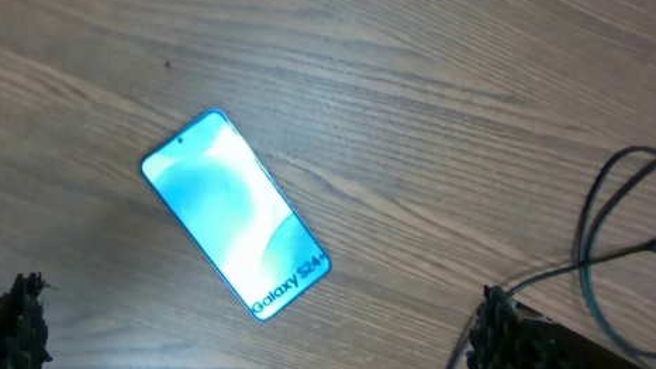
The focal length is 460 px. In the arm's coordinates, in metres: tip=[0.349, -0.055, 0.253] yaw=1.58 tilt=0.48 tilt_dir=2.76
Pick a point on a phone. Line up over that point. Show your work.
Phone: at (210, 179)
Where the gripper would land: (198, 193)
Gap right in the picture ≈ 0.008 m
Gap up in the picture ≈ 0.010 m
Picture right, in the arm's axes = (cos(yaw), sin(yaw)) = (cos(1.58), sin(1.58)) = (-0.009, 1.000)
Picture up, in the arm's axes = (-sin(yaw), cos(yaw)) = (-1.000, -0.009)
Move = gap right × picture right + gap up × picture up = 0.008 × (-0.009, 1.000) + 0.010 × (-1.000, -0.009) = (-0.010, 0.008) m
Goal = tip + move = (0.349, -0.055) + (-0.010, 0.008) = (0.339, -0.047) m
Length of the move = √((-0.010)² + 0.008²) = 0.013 m
Lined up before moving (within 0.02 m)? 0.013 < 0.02, so yes
